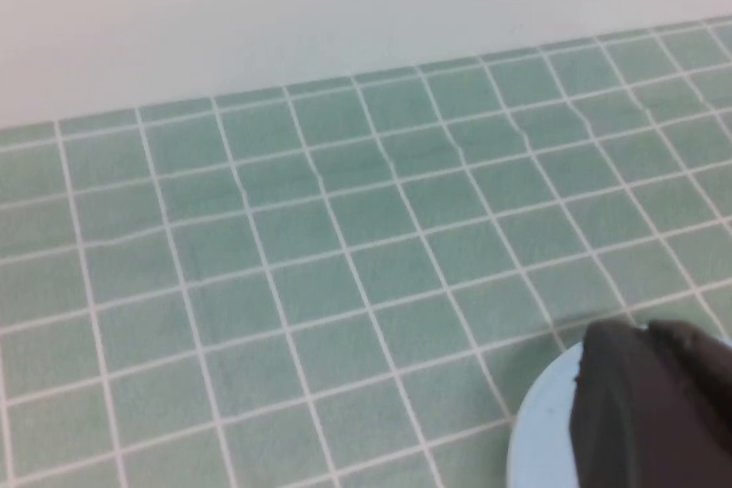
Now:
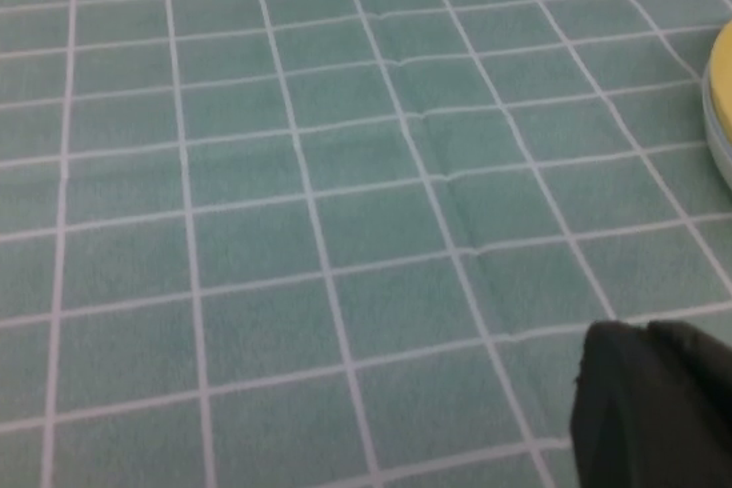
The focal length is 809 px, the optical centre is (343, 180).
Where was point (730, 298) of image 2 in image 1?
out of view
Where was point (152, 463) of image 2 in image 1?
out of view
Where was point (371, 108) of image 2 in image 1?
out of view
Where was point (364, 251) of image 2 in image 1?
out of view
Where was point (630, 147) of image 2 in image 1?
out of view
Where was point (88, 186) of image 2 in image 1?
out of view
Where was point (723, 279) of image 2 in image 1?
out of view
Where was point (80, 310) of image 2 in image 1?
out of view
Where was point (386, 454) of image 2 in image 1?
out of view
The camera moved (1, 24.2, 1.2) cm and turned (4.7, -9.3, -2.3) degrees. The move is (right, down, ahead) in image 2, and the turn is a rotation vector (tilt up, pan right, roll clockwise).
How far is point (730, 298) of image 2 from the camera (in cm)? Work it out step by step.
Match in image 1: out of view, so can't triangulate
Estimated depth ≈ 30.5 cm
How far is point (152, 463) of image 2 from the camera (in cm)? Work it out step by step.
Match in image 1: out of view, so can't triangulate
Estimated depth ≈ 25.8 cm
